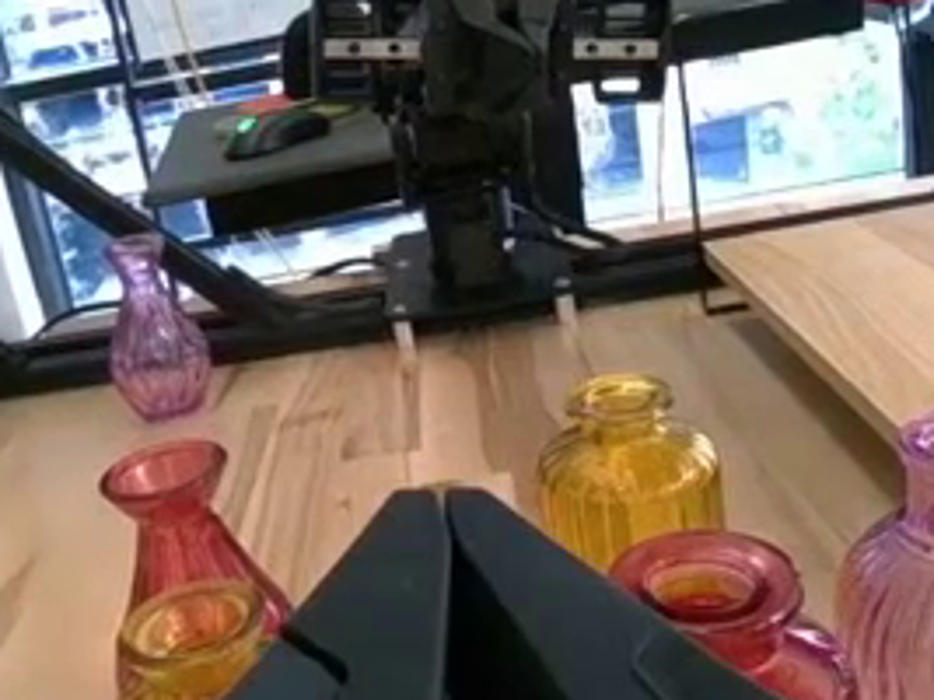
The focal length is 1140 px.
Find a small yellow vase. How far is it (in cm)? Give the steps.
Location: (631, 467)
Endpoints: (544, 496), (701, 435)
Span in the image = √((701 - 544)² + (496 - 435)²) = 168 px
True span ≈ 5.5 cm
Distance from the camera = focal length × true span / span in the image = 1140 × 5.5 / 168 = 37.3 cm
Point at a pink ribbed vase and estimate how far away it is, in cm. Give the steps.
Location: (162, 358)
Endpoints: (129, 240), (173, 413)
Span in the image = √((173 - 129)² + (413 - 240)²) = 179 px
True span ≈ 10.9 cm
Distance from the camera = focal length × true span / span in the image = 1140 × 10.9 / 179 = 69.4 cm
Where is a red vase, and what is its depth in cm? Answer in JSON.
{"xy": [715, 582], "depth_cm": 21.1}
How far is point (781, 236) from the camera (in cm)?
67.8
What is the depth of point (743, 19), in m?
1.18
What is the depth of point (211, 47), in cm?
281.6
